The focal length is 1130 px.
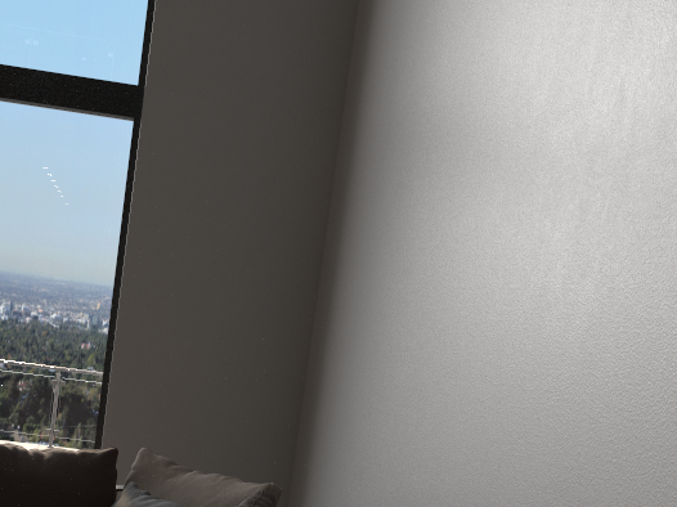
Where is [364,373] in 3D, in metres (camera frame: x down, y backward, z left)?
(0.46, -4.34, -0.10)

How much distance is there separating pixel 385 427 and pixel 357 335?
0.72 meters

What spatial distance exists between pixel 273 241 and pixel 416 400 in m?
2.10

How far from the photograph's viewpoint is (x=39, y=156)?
5.60 m

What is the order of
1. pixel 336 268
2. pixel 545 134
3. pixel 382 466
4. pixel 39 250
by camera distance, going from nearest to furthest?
pixel 545 134 < pixel 382 466 < pixel 336 268 < pixel 39 250

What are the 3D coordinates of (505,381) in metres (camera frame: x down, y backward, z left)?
(0.32, -2.85, -0.42)

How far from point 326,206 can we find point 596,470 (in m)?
3.46

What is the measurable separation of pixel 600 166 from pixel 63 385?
373cm

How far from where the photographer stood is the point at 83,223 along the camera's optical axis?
5636 mm

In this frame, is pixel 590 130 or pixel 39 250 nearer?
pixel 590 130

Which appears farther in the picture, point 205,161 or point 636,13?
point 205,161

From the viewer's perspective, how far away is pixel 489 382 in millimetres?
2955

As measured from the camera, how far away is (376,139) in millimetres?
4788

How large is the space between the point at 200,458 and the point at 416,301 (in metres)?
2.09

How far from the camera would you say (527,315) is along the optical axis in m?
2.78

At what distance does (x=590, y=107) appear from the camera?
2630 mm

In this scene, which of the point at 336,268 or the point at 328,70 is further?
the point at 328,70

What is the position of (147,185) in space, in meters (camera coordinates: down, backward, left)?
(-0.32, -5.44, 0.92)

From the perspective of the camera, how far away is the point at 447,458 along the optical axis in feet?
10.5

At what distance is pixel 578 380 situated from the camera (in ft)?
7.95

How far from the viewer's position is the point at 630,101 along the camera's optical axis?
95.7 inches

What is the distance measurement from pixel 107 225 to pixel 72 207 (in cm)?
19

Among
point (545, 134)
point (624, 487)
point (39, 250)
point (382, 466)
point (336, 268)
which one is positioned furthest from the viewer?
point (39, 250)
